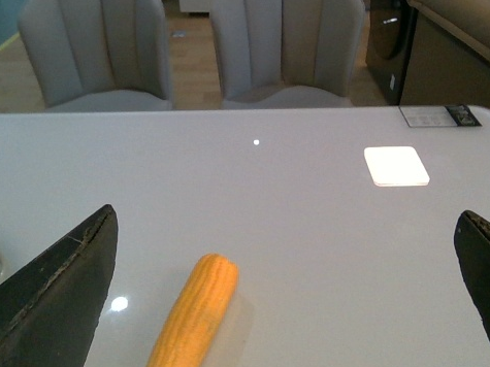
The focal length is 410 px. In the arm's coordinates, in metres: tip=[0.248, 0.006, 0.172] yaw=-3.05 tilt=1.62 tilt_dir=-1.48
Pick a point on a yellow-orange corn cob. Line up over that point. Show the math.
Yellow-orange corn cob: at (184, 341)
Spot straight below the gripper: below the picture
Offset right in the picture ~ -0.079 m
Offset up in the picture ~ 0.162 m
Picture right, in the arm's axes = (cos(yaw), sin(yaw)) = (cos(-3.05), sin(-3.05)) = (-0.996, -0.091)
Picture up, in the arm's axes = (-sin(yaw), cos(yaw)) = (0.091, -0.996)
Move = offset right * picture right + offset up * picture up = -0.079 * (-0.996, -0.091) + 0.162 * (0.091, -0.996) = (0.093, -0.154) m
Target = tip + move = (0.248, 0.006) + (0.093, -0.154) = (0.341, -0.148) m
Length of the move = sqrt(0.093**2 + (-0.154)**2) = 0.180 m
Lined up to begin with (within 0.02 m)? 0.180 >= 0.02, so no
